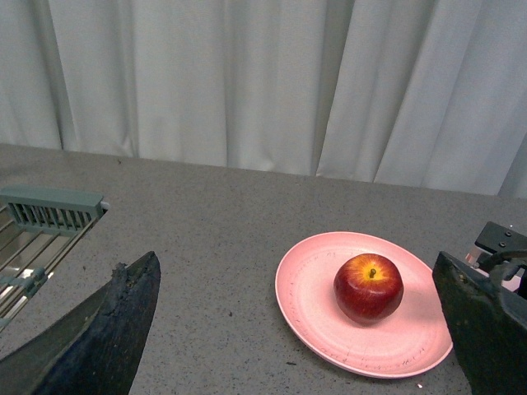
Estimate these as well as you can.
### If a grasp were aimed at the exact centre of this view, on which side of the gripper would the apple be, right or left?
1. left 2. right
2

### Which half of a mirrored copy of this photo contains the part of the plate seen at (403,346), left or right?
1. left 2. right
1

### Would pulling the plate seen at (403,346) to the right bring it closer to the centre of the photo?
1. no 2. yes
1

